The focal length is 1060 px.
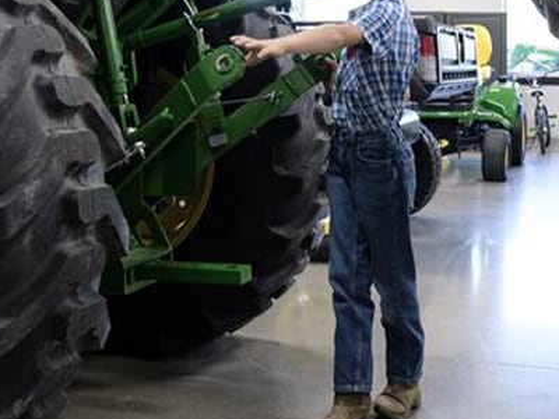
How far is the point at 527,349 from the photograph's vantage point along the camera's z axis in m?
3.94

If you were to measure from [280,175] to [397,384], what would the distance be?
2.46 ft

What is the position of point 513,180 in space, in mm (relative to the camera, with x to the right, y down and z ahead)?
(2166, -266, 9868)

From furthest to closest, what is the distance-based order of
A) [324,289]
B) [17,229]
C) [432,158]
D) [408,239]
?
[432,158] → [324,289] → [408,239] → [17,229]

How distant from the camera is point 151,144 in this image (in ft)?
9.47

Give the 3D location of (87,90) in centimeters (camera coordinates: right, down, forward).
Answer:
(-36, -23, 201)

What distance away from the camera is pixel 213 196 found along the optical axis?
11.6ft

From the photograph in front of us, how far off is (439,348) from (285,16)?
135 centimetres

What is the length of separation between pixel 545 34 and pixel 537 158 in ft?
9.99

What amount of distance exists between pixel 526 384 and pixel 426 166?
3.27m

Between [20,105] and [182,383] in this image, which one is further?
[182,383]

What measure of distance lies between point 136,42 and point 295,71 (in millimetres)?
509

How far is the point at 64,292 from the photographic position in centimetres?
193

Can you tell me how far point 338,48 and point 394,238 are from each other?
0.57 meters

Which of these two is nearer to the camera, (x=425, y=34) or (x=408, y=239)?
(x=408, y=239)

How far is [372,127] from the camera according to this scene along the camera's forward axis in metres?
2.98

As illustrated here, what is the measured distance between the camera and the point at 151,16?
10.5 ft

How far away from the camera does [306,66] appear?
305 centimetres

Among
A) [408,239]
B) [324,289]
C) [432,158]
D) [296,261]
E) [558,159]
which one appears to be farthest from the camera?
[558,159]

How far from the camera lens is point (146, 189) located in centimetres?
313

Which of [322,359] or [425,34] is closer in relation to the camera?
[322,359]

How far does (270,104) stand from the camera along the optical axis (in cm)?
306

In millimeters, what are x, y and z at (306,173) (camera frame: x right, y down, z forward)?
(87, -115, 3413)
